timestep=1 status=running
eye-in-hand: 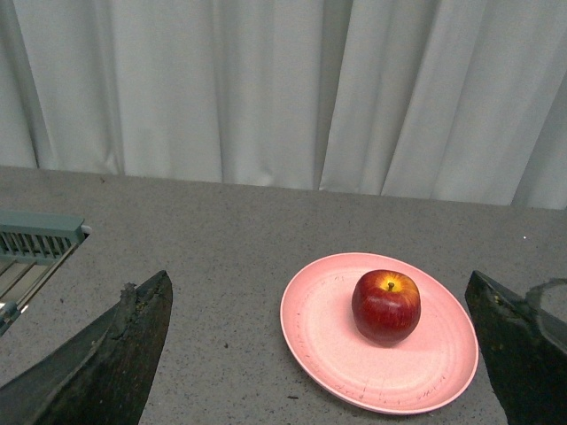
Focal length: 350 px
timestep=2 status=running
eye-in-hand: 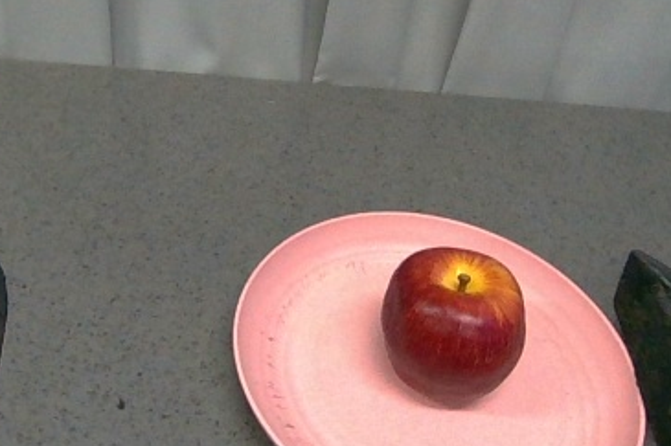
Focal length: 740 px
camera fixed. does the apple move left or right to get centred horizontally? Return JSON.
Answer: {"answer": "left"}
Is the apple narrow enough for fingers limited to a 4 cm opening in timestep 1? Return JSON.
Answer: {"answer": false}
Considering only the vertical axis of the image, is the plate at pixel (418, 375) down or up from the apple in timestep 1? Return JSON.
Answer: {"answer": "down"}
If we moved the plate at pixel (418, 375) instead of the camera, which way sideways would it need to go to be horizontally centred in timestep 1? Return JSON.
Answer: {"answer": "left"}
